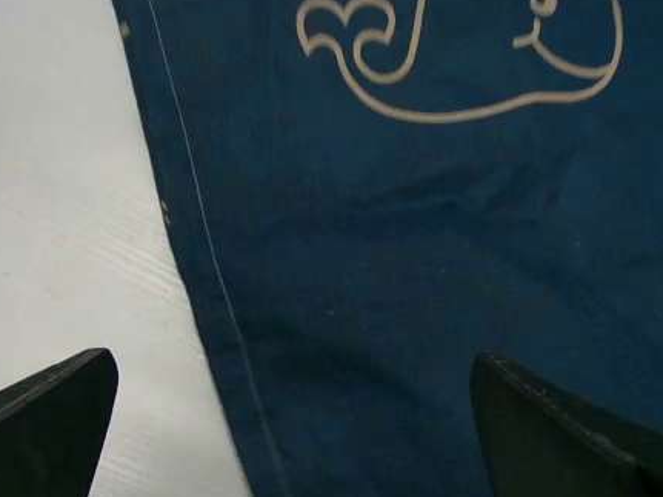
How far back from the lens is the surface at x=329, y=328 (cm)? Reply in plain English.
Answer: 34.0 centimetres from the camera.
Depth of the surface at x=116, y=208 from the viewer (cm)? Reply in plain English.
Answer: I'd estimate 33.1 centimetres.
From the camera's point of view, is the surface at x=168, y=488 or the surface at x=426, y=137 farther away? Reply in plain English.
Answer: The surface at x=426, y=137 is further away.
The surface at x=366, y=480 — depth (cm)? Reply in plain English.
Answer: Somewhere near 32.8 centimetres.
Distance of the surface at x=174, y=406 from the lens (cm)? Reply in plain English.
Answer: Depth: 31.7 centimetres.
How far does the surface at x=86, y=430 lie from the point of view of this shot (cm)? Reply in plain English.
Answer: 12.7 centimetres.
